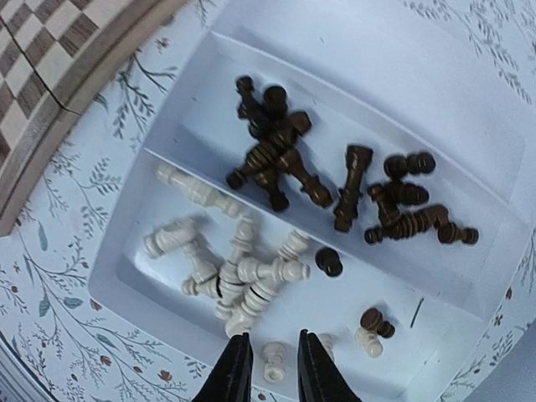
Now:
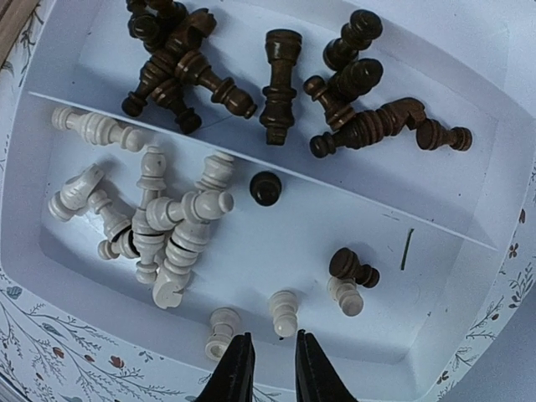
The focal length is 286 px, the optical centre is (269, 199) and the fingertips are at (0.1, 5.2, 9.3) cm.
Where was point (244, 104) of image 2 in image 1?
[324, 198]
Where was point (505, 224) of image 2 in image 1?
[492, 301]
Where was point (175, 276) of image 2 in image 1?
[250, 317]
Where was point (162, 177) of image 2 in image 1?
[251, 241]
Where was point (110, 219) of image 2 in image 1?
[201, 267]
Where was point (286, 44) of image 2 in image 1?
[362, 158]
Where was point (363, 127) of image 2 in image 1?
[403, 225]
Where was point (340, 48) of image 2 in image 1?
[399, 167]
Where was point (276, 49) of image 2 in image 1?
[355, 161]
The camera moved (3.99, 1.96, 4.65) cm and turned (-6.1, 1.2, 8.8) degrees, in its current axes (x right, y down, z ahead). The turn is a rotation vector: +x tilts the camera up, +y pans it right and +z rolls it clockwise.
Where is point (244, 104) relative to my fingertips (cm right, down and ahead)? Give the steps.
In image 1: (324, 198)
Lens distortion: small
With the camera's turn undone = (324, 198) rotated by (6.1, -1.2, -8.8) degrees = (315, 160)
Shift in x = 315 - 244 = 71 px
Pixels from centre = 315 - 269 = 46 px
Depth = (focal length * move right - pixels from centre * move ahead) / shift = (286 * 3.99 - 46 * 4.65) / 71 = (1141.14 - 213.9) / 71 = 927.24 / 71 = 13.1 cm
Right of the camera ~ -1.2 cm
Down from the camera ~ -4.5 cm
From the fingertips = (right, down, depth) - fingertips = (-1.2, -4.5, 13.1) - (0.1, 5.2, 9.3) = (-1.3, -9.7, 3.8) cm
Is that point where the fingertips would close? no
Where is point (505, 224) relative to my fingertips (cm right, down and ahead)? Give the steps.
In image 1: (492, 301)
Lens distortion: too large to triangulate
Depth by eye ~ 12.0 cm
Right of the camera ~ 13.0 cm
Down from the camera ~ 1.4 cm
From the fingertips = (right, down, depth) - fingertips = (13.0, 1.4, 12.0) - (0.1, 5.2, 9.3) = (12.9, -3.8, 2.7) cm
Is that point where the fingertips would close? no
